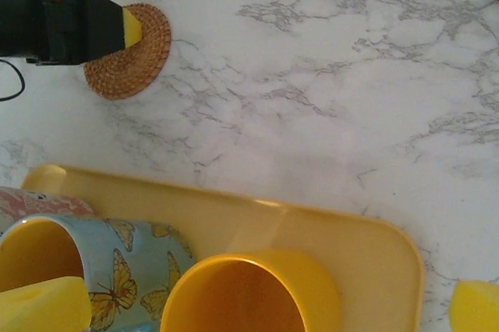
| lateral correction for the wooden coaster at (122, 74) | left |
| end effector lateral offset to the butterfly cup at (130, 262) (centimetres; use signs: + is right) | -9 |
| gripper move toward the plain yellow cup at (258, 313) (centimetres; positive means right and up and forward) | -1, -14, 12 |
